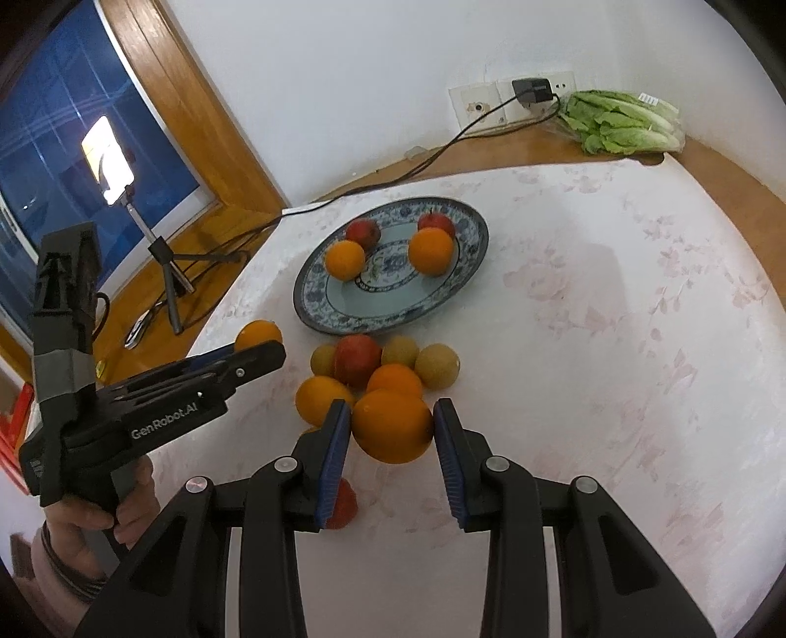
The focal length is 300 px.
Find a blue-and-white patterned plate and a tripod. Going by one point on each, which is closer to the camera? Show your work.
Blue-and-white patterned plate: pixel (467, 255), depth ≈ 22.4 cm
Tripod: pixel (167, 275), depth ≈ 37.7 cm
Compare the depths: 22.4 < 37.7
Closer to the camera: blue-and-white patterned plate
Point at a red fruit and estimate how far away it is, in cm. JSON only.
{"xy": [344, 503], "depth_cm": 12.8}
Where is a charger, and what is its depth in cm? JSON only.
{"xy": [531, 91], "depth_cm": 32.4}
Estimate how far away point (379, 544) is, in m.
0.13
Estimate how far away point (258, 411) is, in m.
0.21
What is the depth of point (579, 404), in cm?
13.5
